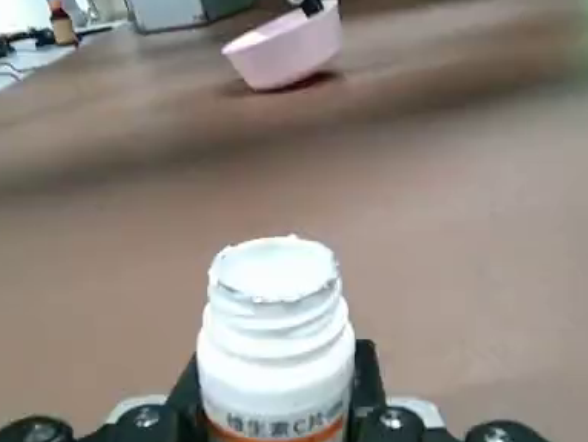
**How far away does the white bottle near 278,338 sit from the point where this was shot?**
approximately 0.115 m

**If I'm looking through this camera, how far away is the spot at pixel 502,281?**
approximately 0.222 m

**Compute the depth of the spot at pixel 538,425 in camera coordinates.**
approximately 0.162 m

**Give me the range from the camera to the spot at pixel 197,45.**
approximately 0.915 m

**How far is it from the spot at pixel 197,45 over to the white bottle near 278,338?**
approximately 0.866 m

